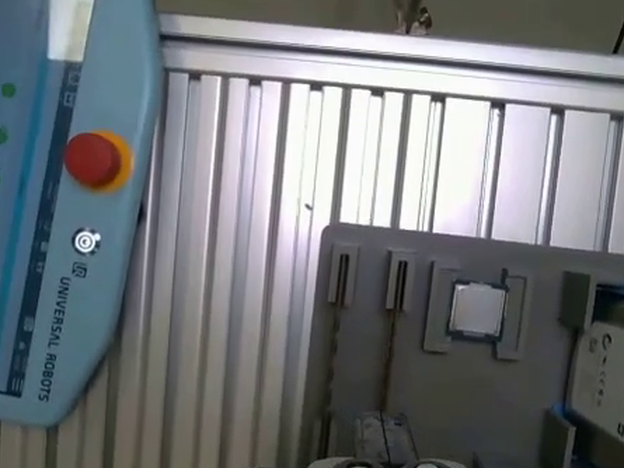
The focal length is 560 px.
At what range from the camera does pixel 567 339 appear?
348 mm

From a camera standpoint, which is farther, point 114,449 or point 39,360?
point 114,449

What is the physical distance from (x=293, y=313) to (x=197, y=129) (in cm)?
13.6

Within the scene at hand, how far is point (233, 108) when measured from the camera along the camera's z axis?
14.51 inches

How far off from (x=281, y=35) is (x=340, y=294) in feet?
0.556

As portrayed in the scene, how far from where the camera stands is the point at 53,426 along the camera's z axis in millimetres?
378

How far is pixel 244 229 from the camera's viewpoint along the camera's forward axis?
1.211 ft

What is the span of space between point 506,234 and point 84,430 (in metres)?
0.313

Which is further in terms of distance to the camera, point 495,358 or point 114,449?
point 114,449

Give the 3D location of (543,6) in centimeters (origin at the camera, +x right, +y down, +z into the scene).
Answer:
(42.7, -41.9, 102.7)

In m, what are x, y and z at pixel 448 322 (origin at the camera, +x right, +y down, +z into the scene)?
(0.086, 0.056, 0.344)

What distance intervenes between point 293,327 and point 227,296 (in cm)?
4.8

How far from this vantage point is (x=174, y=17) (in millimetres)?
368

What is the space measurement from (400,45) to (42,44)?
217 mm

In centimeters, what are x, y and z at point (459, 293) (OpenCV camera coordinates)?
(9.2, 3.7, 34.2)

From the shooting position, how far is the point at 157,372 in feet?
1.216

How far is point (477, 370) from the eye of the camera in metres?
0.351

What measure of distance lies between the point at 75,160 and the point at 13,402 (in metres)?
0.157

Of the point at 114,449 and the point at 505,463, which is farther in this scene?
the point at 114,449

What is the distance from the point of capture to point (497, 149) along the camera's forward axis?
1.181ft

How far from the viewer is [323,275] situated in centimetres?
35.7
